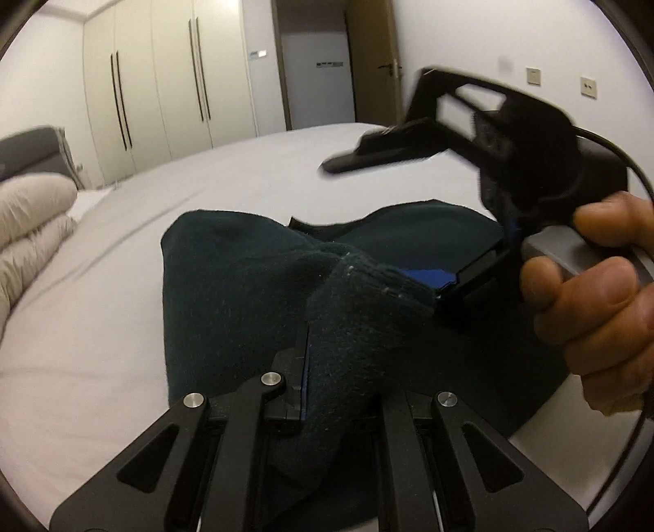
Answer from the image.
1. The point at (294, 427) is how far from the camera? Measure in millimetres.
about 69 mm
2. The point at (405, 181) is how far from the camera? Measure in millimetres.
about 465 mm
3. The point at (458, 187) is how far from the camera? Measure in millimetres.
about 427 mm
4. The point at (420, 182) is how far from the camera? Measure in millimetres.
about 454 mm
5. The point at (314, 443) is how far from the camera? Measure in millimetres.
about 69 mm
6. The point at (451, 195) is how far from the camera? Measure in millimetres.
about 392 mm
